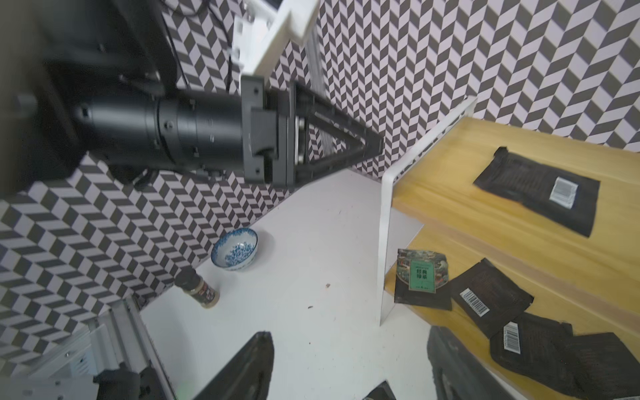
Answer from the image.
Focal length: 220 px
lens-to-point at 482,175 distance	214 millimetres
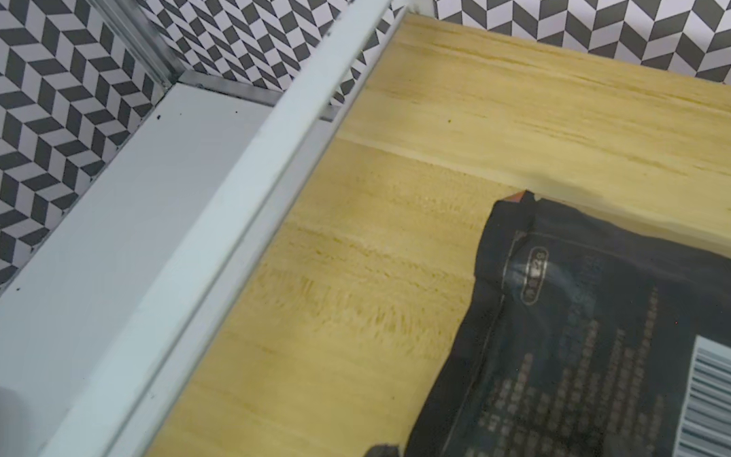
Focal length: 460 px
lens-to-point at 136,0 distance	607 millimetres
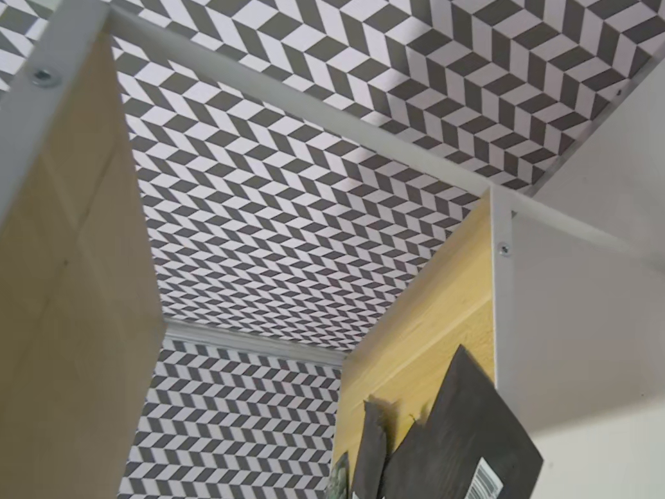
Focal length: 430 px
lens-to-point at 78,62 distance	175 millimetres
